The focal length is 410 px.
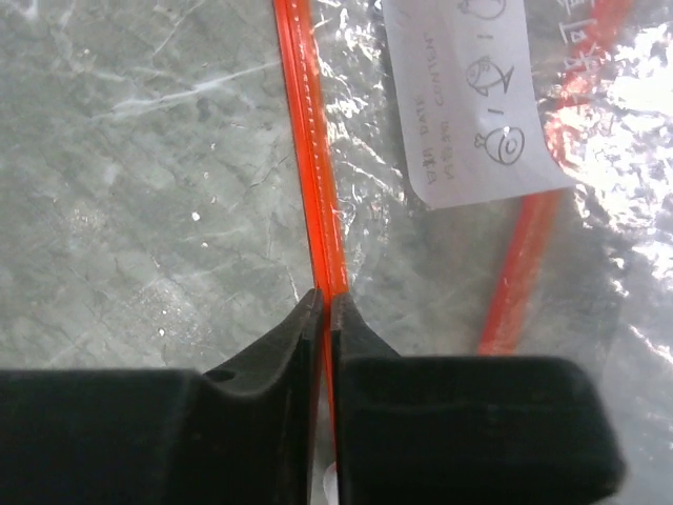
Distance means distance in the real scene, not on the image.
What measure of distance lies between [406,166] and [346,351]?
0.088m

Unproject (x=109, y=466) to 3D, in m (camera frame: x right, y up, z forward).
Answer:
(-0.017, -0.015, 0.029)

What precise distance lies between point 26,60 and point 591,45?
20.8cm

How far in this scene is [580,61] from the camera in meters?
0.154

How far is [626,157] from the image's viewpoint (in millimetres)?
155

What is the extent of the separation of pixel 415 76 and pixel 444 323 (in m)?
0.092

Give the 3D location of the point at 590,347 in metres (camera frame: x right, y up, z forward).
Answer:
(0.095, -0.038, 0.158)

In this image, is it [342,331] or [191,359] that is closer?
[342,331]

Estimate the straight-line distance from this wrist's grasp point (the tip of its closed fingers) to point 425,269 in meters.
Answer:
0.035

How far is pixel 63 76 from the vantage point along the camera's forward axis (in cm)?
14.8

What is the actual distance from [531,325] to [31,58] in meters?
0.209

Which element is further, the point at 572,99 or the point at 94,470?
the point at 572,99

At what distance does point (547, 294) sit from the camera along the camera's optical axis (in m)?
0.157

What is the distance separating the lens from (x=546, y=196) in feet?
0.510

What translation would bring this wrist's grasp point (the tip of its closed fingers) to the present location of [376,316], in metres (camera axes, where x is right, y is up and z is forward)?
(0.015, -0.008, 0.005)

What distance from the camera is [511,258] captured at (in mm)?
156

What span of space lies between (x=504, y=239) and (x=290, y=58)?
0.341 ft

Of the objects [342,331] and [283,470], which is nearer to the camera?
[283,470]

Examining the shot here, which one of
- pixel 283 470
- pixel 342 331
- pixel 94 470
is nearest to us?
pixel 94 470

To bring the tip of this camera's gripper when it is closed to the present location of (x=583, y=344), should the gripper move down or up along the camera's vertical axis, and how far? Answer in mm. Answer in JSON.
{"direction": "down", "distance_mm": 20}

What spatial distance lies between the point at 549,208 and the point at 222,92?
0.425ft

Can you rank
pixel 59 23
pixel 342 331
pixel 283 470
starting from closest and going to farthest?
pixel 283 470, pixel 342 331, pixel 59 23

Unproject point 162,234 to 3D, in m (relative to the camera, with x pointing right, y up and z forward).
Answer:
(-0.067, 0.006, 0.151)

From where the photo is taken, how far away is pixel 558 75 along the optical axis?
0.507 ft

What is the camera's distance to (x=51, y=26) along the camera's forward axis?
0.148 m

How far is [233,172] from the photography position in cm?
15.1

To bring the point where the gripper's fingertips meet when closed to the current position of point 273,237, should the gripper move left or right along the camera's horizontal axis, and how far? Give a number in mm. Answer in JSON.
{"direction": "left", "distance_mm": 23}
